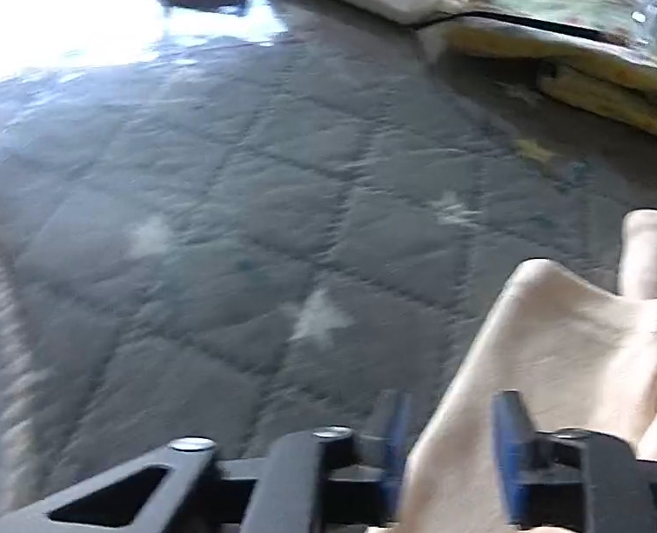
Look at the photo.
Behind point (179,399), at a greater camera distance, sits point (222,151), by 9 centimetres.
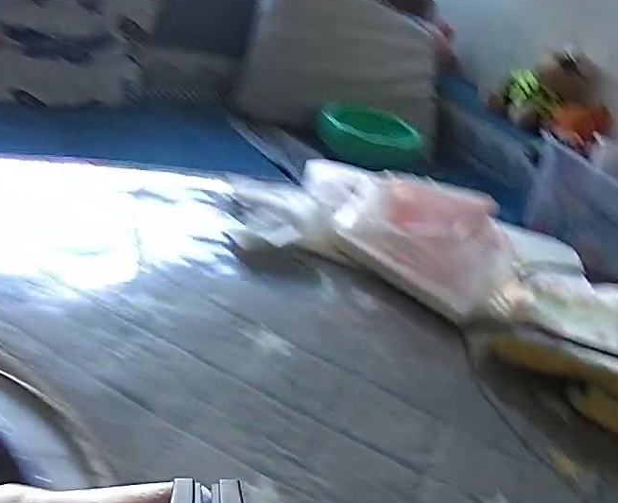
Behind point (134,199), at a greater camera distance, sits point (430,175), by 131 centimetres.
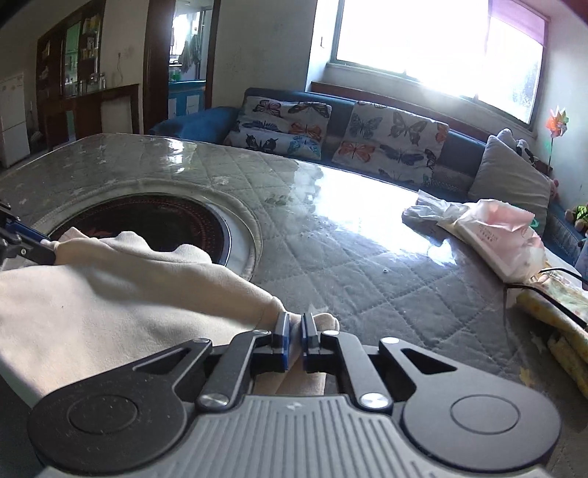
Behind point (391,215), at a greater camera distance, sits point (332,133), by 128 centimetres.
